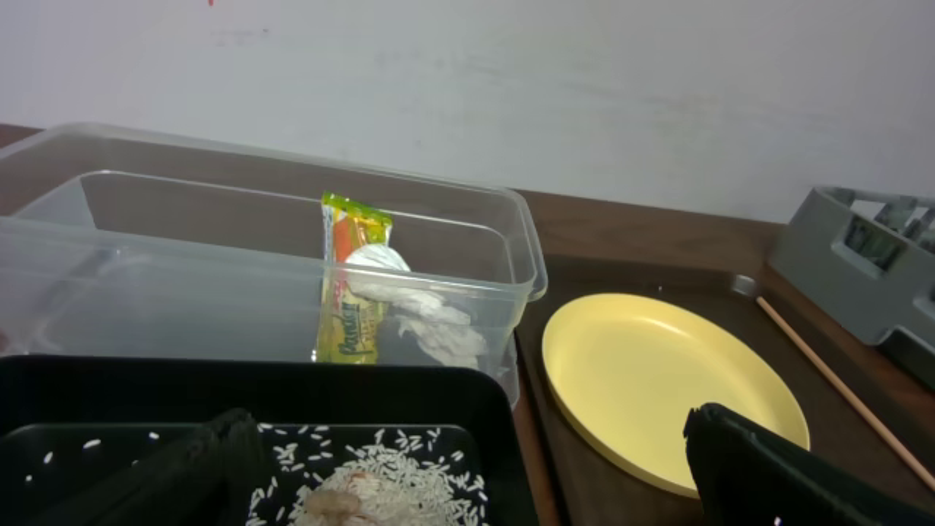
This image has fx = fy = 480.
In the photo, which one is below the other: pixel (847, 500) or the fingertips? Pixel (847, 500)
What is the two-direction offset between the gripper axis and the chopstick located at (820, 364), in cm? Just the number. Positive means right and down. (30.2, 18.4)
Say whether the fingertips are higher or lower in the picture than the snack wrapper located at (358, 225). Lower
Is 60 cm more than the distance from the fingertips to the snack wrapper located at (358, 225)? Yes
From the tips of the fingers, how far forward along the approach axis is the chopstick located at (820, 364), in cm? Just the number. 25.6
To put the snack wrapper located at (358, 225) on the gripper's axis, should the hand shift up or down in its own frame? down
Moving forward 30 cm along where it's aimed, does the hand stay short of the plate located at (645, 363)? No
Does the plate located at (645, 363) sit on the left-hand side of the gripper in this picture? No
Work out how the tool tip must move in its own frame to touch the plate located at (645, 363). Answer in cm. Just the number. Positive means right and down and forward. (13.6, 15.9, 22.6)
